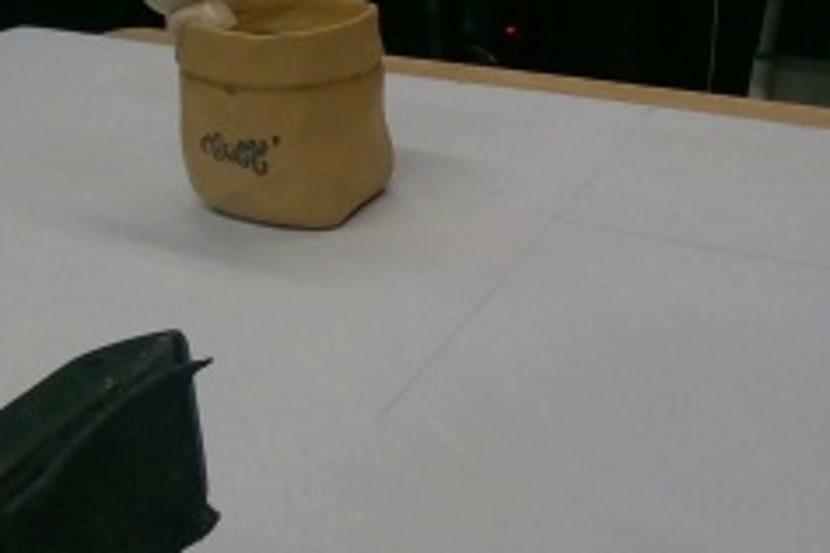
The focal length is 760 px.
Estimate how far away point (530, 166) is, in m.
0.358
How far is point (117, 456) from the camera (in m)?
0.070
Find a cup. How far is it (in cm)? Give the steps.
Position in the image: (281, 103)
Edges: (179, 117), (382, 106)
Span in pixels = √((382 - 179)² + (117 - 106)²) = 203 px
True span ≈ 7.9 cm
Depth = focal length · true span / span in pixels = 760 · 7.9 / 203 = 29.6 cm
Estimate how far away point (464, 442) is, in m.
0.205
